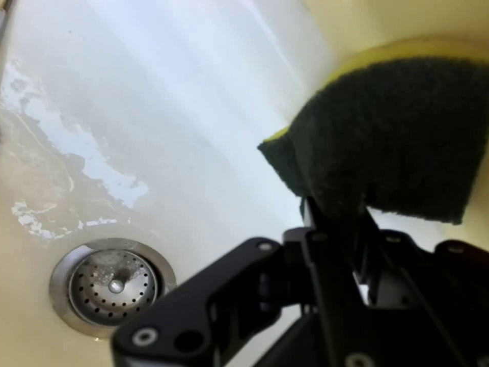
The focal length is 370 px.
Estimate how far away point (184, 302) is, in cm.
9.5
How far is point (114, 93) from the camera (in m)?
0.289
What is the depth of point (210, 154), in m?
0.320
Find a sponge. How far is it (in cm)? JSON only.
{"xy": [381, 144], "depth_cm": 13.3}
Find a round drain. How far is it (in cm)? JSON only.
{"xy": [111, 277], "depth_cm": 36.3}
